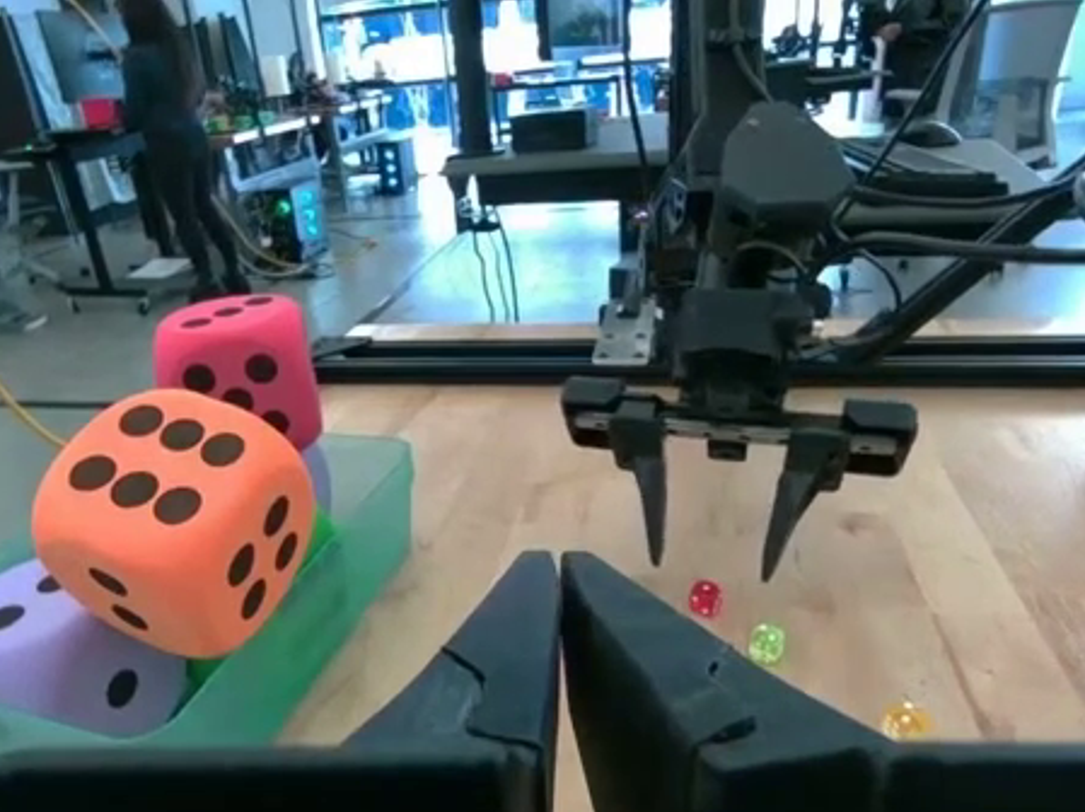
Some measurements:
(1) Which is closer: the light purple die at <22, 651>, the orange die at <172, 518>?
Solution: the orange die
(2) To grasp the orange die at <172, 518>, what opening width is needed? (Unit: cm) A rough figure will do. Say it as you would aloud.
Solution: ten centimetres
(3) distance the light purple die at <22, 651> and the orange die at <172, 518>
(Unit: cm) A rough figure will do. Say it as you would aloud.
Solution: eleven centimetres
